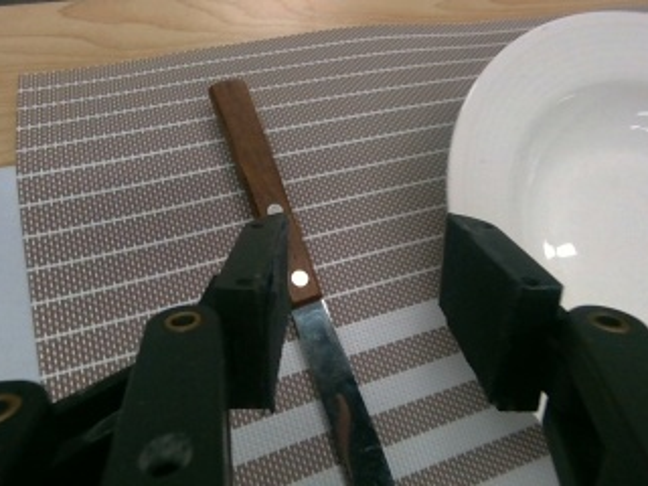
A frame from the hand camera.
The camera is separated from pixel <244, 201> by 7.0 inches.
The distance from the camera to the plate located at <622, 173> is 8.1 inches.
The image puts pixel <193, 320> at a depth of 2.9 inches.
Of the pair pixel <17, 272> and pixel <568, 185>, the one farther out is pixel <568, 185>.
The distance from the camera to the brown wooden handle located at <258, 173> is 6.8 inches.
Judging by eye, pixel <397, 45> is 9.1 inches from the camera.
The camera is separated from pixel <582, 82> by 7.6 inches.
Measured point to point, pixel <582, 82> and pixel <244, 201> are 6.2 inches apart.
